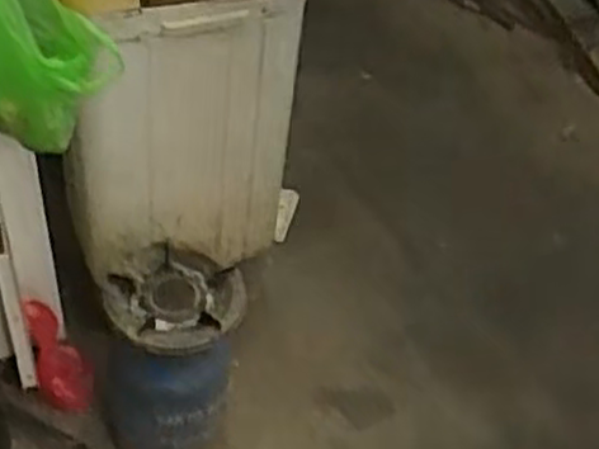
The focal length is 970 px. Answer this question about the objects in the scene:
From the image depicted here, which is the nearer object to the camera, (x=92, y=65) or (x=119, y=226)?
(x=92, y=65)

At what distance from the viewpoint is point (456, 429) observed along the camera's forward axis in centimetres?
168.9

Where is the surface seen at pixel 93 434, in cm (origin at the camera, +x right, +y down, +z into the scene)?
(-35.8, 36.3, 166.0)

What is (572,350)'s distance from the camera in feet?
6.08

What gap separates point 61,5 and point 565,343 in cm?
114.8

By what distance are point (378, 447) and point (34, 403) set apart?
0.60 metres

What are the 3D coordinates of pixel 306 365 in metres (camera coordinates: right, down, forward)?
(0.010, 0.252, 1.738)

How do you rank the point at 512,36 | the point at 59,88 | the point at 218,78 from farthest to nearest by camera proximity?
the point at 512,36 > the point at 218,78 > the point at 59,88

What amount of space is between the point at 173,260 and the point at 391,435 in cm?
48.8

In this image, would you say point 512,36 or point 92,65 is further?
point 512,36

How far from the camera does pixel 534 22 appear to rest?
2.52 metres

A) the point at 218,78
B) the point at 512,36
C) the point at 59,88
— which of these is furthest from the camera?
the point at 512,36

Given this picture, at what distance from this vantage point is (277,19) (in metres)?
1.45

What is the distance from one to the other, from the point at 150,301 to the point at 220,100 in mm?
331

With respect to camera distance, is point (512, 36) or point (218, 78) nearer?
point (218, 78)

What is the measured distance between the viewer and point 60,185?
1569 mm

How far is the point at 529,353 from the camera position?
1.86 m

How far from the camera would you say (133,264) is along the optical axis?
60.87 inches

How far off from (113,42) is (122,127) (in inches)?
7.63

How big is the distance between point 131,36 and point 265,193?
427mm

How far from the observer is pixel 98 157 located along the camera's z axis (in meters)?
1.50

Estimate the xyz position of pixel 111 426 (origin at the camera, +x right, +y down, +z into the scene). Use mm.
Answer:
(-314, 336, 1596)

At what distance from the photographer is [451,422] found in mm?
1701
